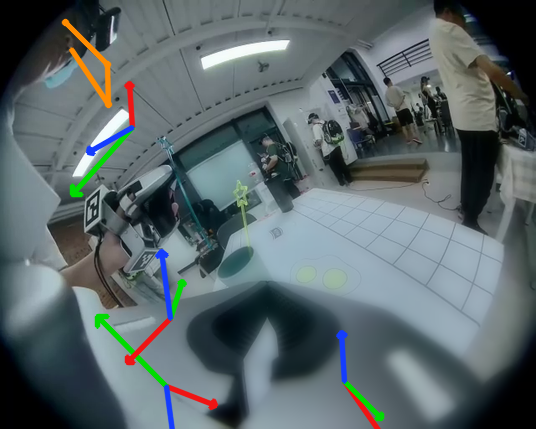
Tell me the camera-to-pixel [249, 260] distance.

Looks like 0.8 feet.

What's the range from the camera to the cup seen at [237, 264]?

That's 0.8 feet.

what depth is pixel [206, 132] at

Somewhere near 8.5 feet.

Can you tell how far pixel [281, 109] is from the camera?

I'd estimate 8.4 feet.

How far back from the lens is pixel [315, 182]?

Maybe 9.4 feet.

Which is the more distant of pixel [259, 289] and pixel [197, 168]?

That's pixel [197, 168].

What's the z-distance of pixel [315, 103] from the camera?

About 8.7 feet.

